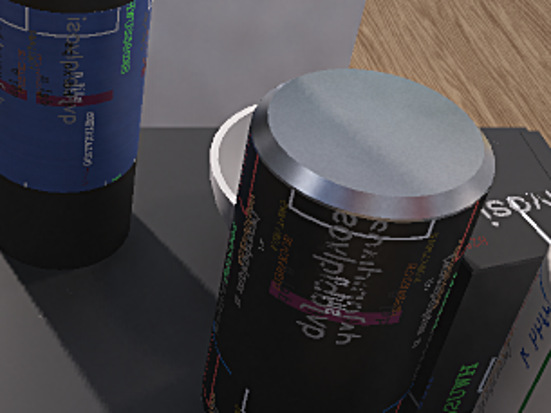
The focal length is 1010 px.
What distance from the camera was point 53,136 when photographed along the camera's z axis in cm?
34.6

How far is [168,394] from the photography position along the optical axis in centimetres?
35.2

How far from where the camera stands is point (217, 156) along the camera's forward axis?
15.47 inches

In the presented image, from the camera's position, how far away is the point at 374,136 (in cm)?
27.7

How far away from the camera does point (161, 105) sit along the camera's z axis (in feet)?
3.42

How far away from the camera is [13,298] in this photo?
37.3cm

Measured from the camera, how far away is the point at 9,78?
0.34 meters
